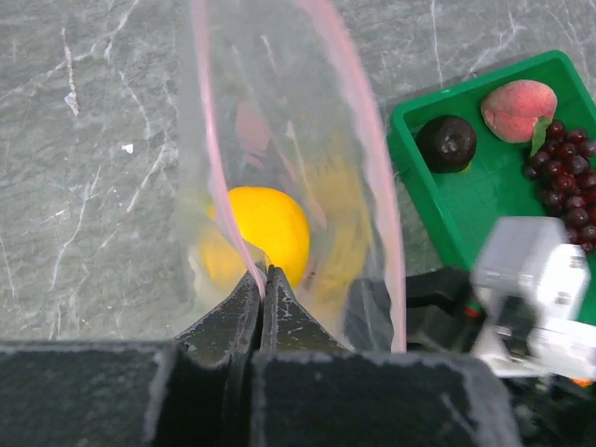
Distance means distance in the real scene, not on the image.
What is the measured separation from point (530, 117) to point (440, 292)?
33.1cm

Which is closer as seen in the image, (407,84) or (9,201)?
(9,201)

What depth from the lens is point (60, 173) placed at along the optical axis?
1.323 ft

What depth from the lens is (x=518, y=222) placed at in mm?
186

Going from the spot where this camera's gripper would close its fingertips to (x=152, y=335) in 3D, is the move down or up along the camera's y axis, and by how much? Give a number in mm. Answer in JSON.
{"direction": "down", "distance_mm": 92}

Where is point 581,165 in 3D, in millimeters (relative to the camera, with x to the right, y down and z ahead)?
(310, -64, 446)

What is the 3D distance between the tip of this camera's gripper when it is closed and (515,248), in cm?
10.9

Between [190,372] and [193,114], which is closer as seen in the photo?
[190,372]

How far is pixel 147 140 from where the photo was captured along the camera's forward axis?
16.83 inches

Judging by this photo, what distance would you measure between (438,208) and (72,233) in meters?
0.37

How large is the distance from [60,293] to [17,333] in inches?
2.04

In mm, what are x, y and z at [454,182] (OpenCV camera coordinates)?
(188, -50, 487)

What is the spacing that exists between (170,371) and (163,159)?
1.383 feet

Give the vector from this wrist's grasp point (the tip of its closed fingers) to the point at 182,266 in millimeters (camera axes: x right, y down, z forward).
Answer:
(-107, 26, 260)

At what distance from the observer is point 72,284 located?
385mm

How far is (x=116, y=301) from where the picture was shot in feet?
1.28

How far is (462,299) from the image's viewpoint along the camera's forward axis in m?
0.22

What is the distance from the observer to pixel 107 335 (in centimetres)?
38.2

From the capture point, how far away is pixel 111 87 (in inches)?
16.97

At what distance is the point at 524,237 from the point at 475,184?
13.40 inches

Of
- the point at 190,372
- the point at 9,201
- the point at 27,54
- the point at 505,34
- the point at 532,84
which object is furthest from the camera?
the point at 505,34

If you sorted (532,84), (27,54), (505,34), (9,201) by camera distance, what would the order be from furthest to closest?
(505,34) → (532,84) → (27,54) → (9,201)

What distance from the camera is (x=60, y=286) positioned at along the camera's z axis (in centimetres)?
38.3

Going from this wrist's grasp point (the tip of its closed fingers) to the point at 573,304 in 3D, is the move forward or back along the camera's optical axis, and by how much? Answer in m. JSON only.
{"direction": "forward", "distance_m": 0.026}

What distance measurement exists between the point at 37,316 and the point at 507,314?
1.303 feet

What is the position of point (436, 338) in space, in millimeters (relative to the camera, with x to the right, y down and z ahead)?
(72, 60, 210)
